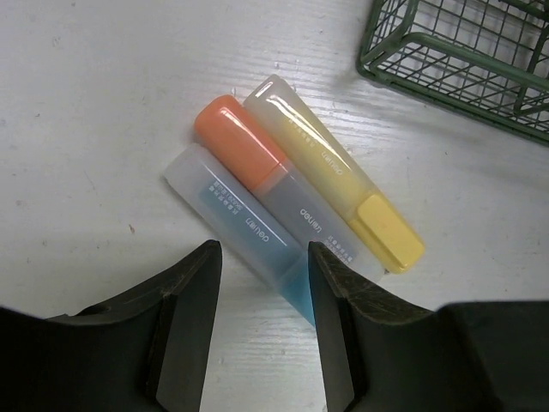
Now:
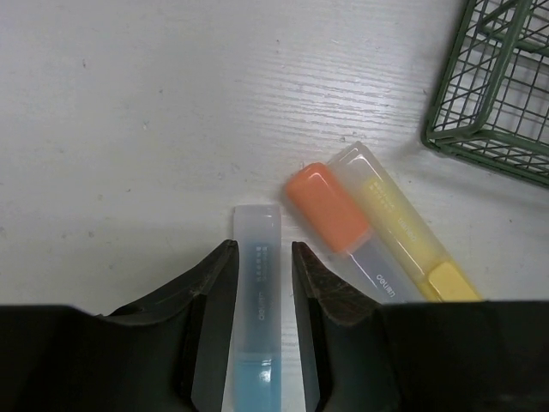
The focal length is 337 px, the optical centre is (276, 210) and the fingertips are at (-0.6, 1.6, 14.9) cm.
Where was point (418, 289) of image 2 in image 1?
[347, 226]
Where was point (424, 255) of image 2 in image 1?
[351, 189]
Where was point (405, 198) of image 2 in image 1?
[327, 131]
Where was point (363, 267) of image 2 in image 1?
[284, 202]
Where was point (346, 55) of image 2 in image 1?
out of view
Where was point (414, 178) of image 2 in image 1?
[350, 109]
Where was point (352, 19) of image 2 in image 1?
out of view
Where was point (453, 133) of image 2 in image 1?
[383, 46]
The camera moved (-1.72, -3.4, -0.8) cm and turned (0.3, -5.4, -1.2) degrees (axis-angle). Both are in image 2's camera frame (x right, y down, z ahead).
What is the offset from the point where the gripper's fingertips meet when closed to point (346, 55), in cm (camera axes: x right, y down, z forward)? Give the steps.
Same point in image 1: out of view, so can't triangulate
Depth by eye ≈ 17.1 cm
Right of the camera = (x - centre x) * depth / focal length = (346 - 276) * 17.1 / 337 = 3.6 cm
Down from the camera = (y - centre y) * depth / focal length = (55 - 210) * 17.1 / 337 = -7.9 cm
From the fingertips = (right, down, depth) - fingertips = (3.6, -7.9, 17.1) - (-0.6, 1.6, 14.9) = (4.2, -9.5, 2.2) cm
Is that point where the fingertips would close? no
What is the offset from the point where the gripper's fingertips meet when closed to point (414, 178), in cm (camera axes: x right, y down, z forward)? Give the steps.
Same point in image 1: (350, 109)
Lens distortion: small
With the camera's turn undone = (350, 109) rotated by (-0.3, 5.4, 1.2) degrees = (386, 110)
Disparity in y = 110 - 178 = -68 px
Pixels from centre = 110 - 210 = -100 px
Depth = (focal length * move down - pixels from centre * move ahead) / disparity = (337 * (-3.4) - (-100) * (-0.8)) / (-68) = (-1145.8 - 80) / (-68) = -1225.8 / (-68) = 18.0 cm
Right of the camera = (x - centre x) * depth / focal length = (414 - 276) * 18.0 / 337 = 7.4 cm
Down from the camera = (y - centre y) * depth / focal length = (178 - 210) * 18.0 / 337 = -1.7 cm
From the fingertips = (right, down, depth) - fingertips = (7.4, -1.7, 18.0) - (-0.6, 1.6, 14.9) = (8.0, -3.3, 3.1) cm
Is that point where the fingertips would close? no
